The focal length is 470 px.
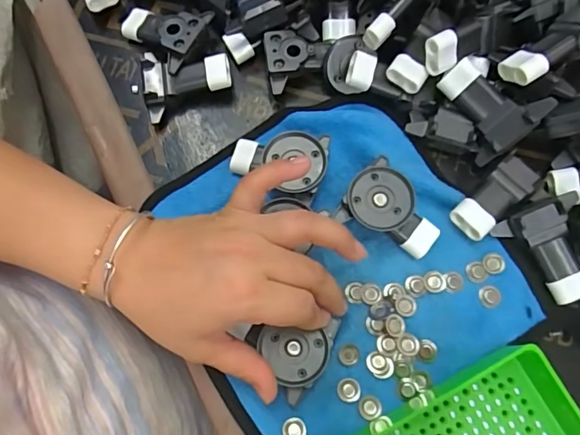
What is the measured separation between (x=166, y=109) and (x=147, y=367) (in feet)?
0.606

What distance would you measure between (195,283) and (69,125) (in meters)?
0.383

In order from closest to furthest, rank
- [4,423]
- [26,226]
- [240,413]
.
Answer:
[4,423] → [26,226] → [240,413]

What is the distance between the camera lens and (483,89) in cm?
31.5

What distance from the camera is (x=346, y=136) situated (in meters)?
0.337

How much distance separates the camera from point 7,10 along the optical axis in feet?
1.268

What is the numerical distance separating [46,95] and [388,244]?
414 mm

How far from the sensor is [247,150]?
329 mm

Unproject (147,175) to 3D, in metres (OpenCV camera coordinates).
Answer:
(-0.104, -0.031, 0.339)

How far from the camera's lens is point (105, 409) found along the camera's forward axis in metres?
0.287

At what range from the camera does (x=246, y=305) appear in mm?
233

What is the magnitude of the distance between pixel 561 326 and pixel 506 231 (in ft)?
0.225

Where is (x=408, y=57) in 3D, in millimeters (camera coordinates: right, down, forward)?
(80, -109, 323)

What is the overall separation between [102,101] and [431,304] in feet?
0.907

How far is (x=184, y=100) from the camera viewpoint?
349 millimetres

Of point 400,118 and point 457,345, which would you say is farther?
point 400,118

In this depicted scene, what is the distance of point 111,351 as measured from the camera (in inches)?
12.29

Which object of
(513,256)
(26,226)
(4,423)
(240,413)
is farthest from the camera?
(513,256)

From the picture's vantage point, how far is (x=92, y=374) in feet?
0.970

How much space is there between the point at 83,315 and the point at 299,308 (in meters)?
0.164

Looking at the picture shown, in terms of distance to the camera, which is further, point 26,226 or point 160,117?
point 160,117

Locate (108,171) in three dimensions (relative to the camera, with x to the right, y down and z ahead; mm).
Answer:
(-132, -33, 335)

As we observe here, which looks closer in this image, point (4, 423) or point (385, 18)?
point (4, 423)
